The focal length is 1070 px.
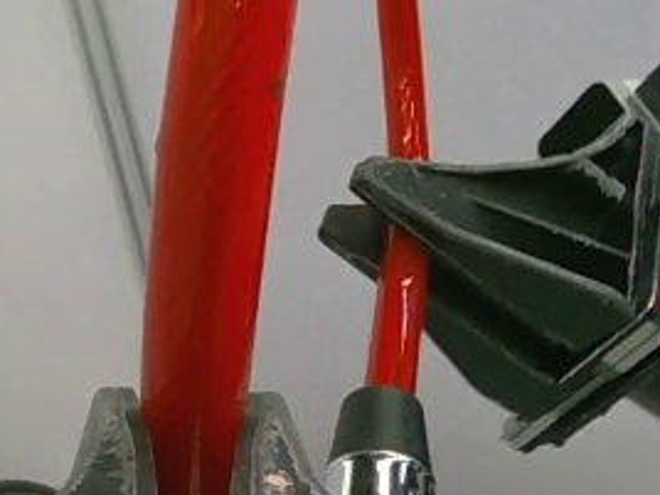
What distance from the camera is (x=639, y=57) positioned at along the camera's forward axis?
78.3 centimetres

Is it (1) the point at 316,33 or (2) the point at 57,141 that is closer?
(1) the point at 316,33

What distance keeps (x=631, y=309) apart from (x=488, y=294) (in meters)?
0.037

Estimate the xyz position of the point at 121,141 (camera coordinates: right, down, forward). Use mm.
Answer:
(-202, -102, 1012)

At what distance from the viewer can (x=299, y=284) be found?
974mm

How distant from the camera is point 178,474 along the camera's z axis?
10.9 centimetres

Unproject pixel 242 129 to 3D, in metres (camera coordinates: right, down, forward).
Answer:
(-0.009, -0.011, 0.101)

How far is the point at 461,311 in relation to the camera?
1.000ft

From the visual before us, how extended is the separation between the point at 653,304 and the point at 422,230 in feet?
0.205

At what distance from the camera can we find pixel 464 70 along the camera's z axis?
2.777 feet

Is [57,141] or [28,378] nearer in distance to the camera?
[28,378]

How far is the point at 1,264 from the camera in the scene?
89.3cm

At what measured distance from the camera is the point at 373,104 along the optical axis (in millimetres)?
893

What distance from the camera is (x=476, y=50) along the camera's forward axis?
0.837 meters

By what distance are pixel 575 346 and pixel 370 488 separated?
97 mm

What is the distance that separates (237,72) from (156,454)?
1.81 inches

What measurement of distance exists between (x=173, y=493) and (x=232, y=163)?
0.033m

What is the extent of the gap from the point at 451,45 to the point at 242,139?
30.06 inches

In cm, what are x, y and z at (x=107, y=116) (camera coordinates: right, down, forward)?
(-21.6, -12.5, 100.9)

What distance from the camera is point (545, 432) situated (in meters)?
0.325
